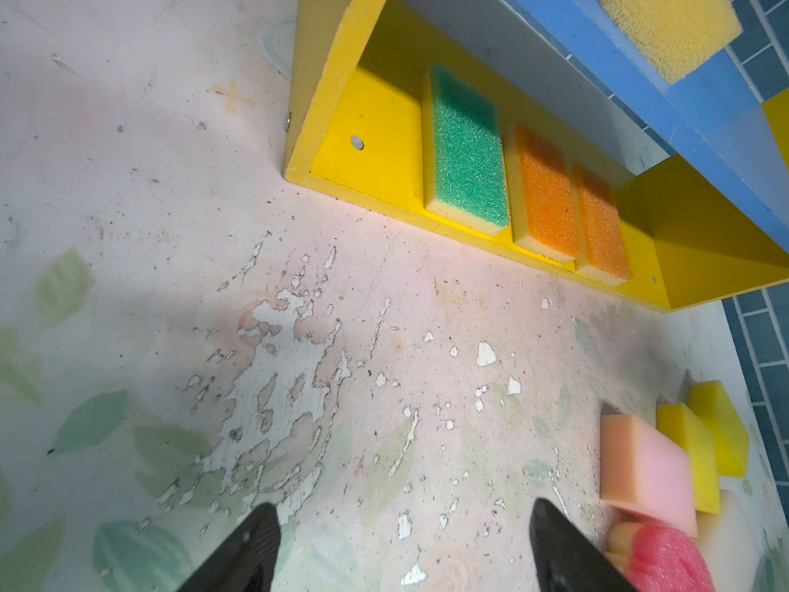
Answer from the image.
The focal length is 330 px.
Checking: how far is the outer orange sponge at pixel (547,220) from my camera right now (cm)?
28.7 centimeters

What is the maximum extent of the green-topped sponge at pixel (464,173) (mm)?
115 millimeters

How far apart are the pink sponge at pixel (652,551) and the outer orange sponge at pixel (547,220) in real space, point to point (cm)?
25.7 centimeters

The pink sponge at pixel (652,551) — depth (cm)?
25.4 centimeters

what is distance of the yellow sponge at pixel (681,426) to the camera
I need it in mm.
347 millimeters

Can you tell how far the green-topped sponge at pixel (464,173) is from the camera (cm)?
24.3 centimeters

